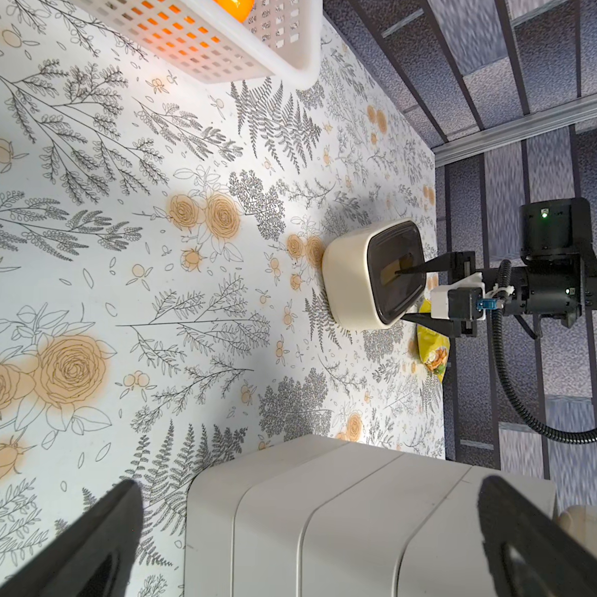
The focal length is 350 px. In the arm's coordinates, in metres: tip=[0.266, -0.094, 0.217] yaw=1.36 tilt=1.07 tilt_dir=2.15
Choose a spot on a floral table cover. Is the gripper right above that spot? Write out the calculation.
Floral table cover: at (76, 220)
Going straight down, the gripper lands at: (54, 428)
Offset right in the image ≈ -0.004 m
Offset up in the image ≈ 0.125 m
Image right, in the arm's axes = (cos(yaw), sin(yaw)) = (cos(1.36), sin(1.36)) = (0.209, 0.978)
Image up, in the arm's axes = (-sin(yaw), cos(yaw)) = (-0.978, 0.209)
Move = offset right × image right + offset up × image up = -0.004 × (0.209, 0.978) + 0.125 × (-0.978, 0.209) = (-0.123, 0.022) m
Goal = tip + move = (0.266, -0.094) + (-0.123, 0.022) = (0.143, -0.072) m
Length of the move = √((-0.123)² + 0.022²) = 0.125 m
Lined up (within 0.02 m)? 0.125 ≥ 0.02, so no
